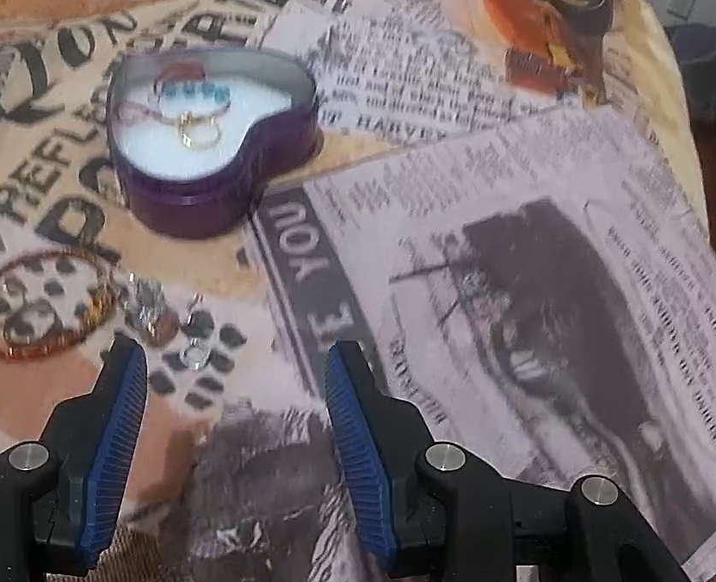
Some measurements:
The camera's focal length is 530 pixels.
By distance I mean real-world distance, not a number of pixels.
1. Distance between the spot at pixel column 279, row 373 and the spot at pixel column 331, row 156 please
Roughly 11.6 centimeters
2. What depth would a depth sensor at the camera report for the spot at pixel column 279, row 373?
Roughly 18.2 centimeters
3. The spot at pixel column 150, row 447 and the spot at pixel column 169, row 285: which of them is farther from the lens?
The spot at pixel column 169, row 285
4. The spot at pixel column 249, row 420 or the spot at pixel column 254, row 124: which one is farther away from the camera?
The spot at pixel column 254, row 124
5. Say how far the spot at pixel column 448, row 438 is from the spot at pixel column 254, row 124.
Roughly 14.4 centimeters
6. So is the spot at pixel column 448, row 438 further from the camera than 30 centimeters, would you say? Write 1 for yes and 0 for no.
0
